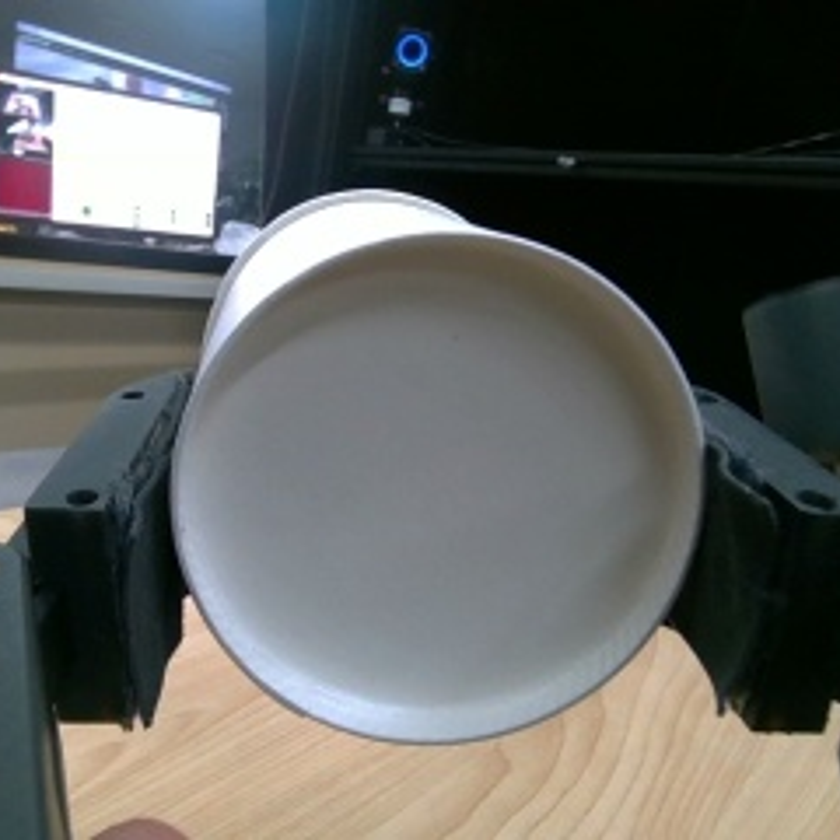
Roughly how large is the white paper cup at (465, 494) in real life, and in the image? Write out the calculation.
Physical span ≈ 5.8 cm
Endpoints: (189, 402), (683, 567)
Apparent span = √((683 - 189)² + (567 - 402)²) = 521 px
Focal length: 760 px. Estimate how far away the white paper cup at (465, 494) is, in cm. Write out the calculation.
Depth = focal length · physical span / apparent span = 760 · 5.8 / 521 = 8.5 cm
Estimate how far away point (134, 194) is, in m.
2.01
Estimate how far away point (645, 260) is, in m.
1.19
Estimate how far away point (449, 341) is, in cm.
8.5
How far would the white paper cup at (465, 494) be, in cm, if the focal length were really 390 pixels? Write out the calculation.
Depth = focal length · physical span / apparent span = 390 · 5.8 / 521 = 4.3 cm
